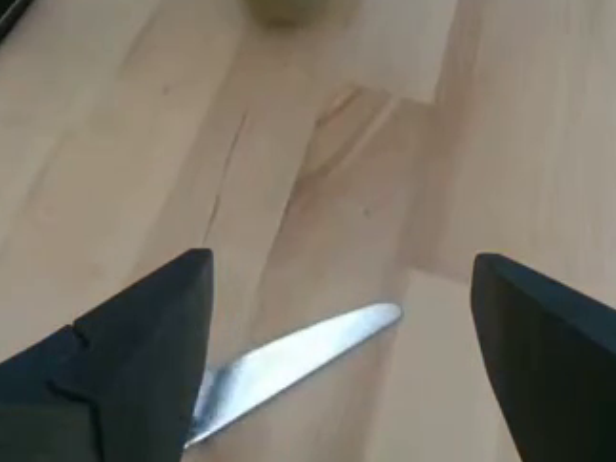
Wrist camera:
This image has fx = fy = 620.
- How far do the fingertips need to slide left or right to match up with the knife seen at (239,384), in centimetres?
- left by 3.0 centimetres
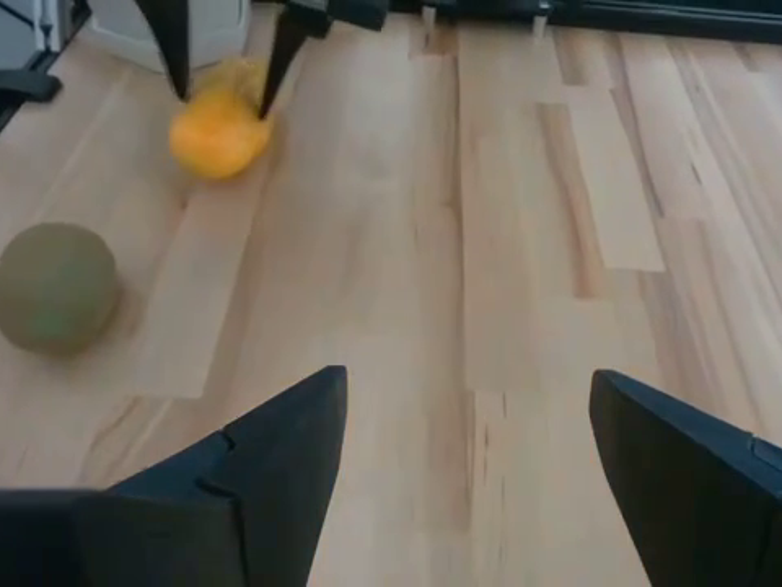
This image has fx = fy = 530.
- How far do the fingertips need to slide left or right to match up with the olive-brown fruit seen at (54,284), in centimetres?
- left by 19.7 centimetres
